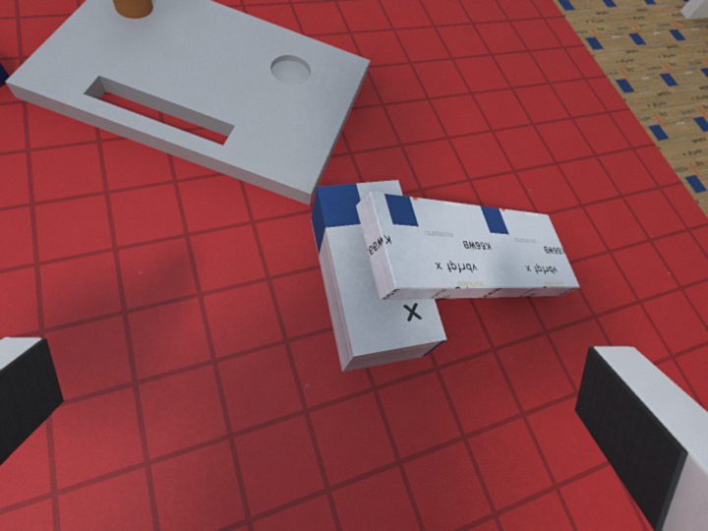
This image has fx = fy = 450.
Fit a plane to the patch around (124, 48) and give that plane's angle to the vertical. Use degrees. 90
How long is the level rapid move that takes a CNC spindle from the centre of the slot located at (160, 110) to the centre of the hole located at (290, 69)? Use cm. 8
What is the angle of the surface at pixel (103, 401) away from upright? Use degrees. 90
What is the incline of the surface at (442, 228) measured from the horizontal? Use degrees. 19
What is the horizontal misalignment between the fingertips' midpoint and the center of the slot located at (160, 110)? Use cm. 17
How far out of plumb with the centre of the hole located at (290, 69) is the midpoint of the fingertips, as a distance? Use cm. 19
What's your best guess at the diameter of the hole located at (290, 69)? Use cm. 2
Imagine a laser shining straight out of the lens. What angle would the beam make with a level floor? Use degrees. 63
